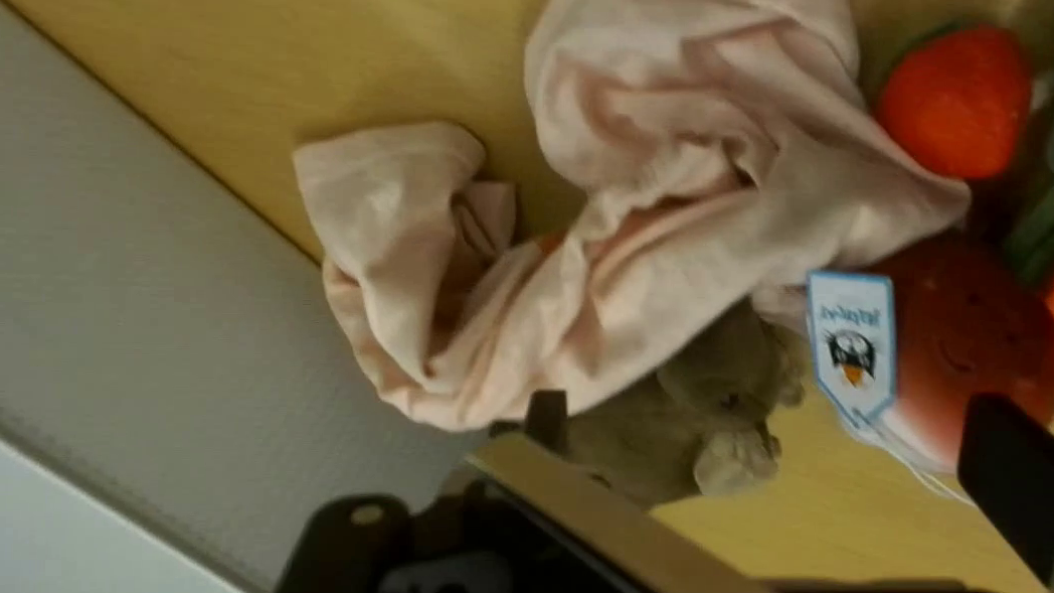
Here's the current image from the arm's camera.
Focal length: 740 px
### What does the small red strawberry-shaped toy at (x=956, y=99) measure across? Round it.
4 centimeters

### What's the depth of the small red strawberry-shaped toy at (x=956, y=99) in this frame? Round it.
22 centimeters

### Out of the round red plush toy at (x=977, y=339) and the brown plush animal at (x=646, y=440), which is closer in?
the round red plush toy

